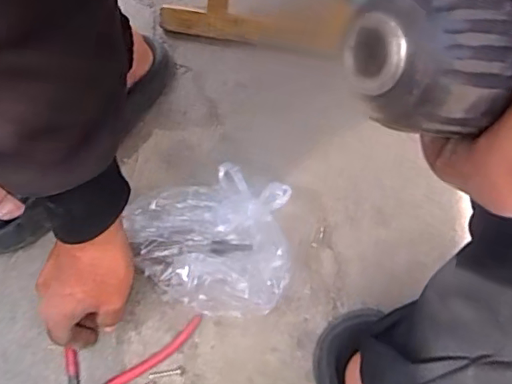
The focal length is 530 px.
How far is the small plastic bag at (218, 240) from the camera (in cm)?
53.6
